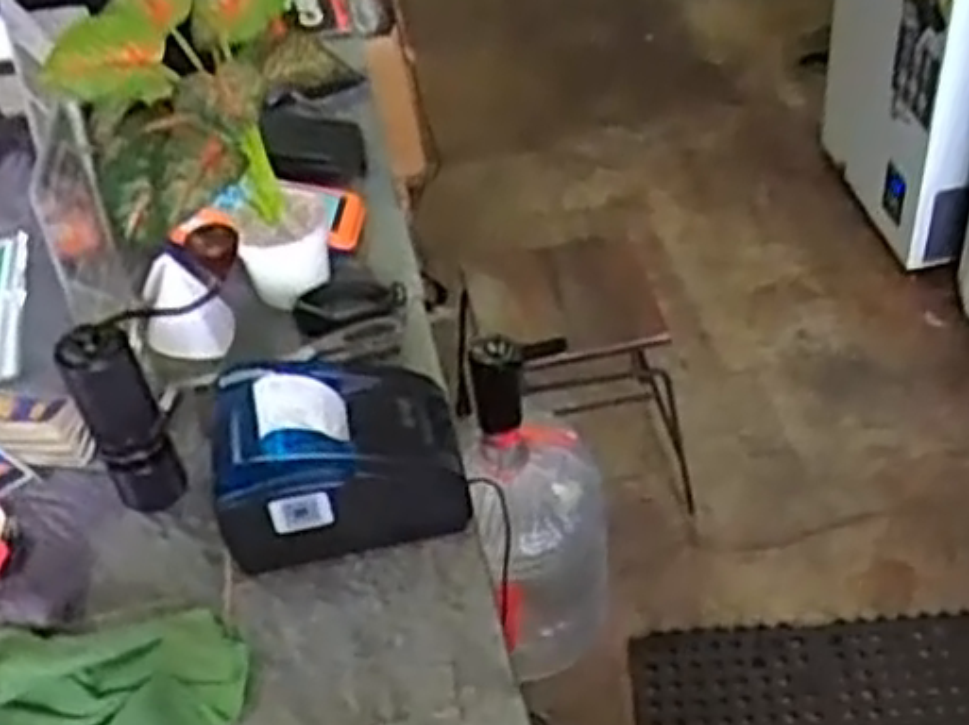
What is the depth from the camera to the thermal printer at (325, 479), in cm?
85.5
